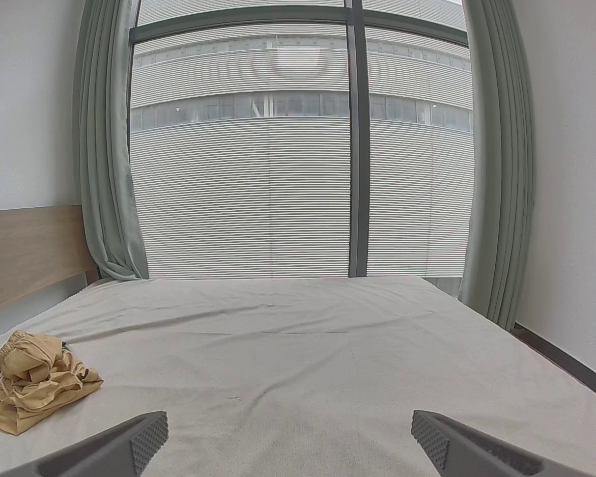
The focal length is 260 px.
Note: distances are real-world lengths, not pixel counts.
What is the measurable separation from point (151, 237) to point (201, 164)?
533 mm

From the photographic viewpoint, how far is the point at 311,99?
1508 millimetres

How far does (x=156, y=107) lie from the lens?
4.668 ft

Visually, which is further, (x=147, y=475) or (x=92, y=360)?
(x=92, y=360)

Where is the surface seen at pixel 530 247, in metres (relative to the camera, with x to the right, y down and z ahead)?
(1.503, 0.001, 1.383)

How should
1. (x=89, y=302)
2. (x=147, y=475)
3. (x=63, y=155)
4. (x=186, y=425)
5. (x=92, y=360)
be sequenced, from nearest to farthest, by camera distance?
(x=147, y=475) → (x=186, y=425) → (x=92, y=360) → (x=89, y=302) → (x=63, y=155)

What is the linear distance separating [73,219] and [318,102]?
5.126ft

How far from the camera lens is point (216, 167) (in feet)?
4.896

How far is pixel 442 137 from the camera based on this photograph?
1450mm

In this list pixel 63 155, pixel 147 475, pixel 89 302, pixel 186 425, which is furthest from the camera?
pixel 63 155

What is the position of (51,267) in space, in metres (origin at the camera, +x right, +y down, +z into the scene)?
(-1.241, 0.096, 1.013)

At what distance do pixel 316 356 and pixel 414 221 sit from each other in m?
1.139

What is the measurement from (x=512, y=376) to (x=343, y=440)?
48.6cm

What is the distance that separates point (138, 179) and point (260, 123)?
2.632ft

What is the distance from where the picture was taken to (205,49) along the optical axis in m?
1.422

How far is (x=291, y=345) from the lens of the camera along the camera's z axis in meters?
0.702

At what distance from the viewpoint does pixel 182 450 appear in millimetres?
332

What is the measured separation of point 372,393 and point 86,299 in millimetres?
1327

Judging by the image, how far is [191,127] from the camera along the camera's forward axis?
1453mm

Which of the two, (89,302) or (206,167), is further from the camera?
(206,167)

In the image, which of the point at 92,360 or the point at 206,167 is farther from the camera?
the point at 206,167

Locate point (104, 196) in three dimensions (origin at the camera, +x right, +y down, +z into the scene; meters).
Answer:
(-1.092, -0.272, 1.292)

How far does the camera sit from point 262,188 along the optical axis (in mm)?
1531
